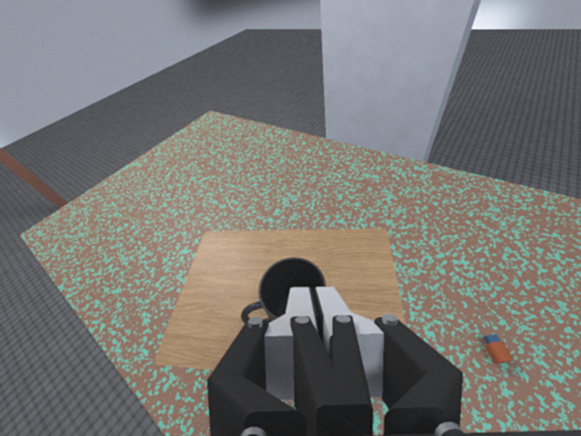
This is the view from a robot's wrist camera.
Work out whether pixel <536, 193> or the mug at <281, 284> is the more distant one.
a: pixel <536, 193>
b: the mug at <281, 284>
a

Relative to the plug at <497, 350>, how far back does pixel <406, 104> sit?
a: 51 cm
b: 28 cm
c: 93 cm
c

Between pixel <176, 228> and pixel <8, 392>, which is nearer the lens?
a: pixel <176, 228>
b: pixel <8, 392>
a

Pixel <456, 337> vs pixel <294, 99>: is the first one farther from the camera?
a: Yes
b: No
b

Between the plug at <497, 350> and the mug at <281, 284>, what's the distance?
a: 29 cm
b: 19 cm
a

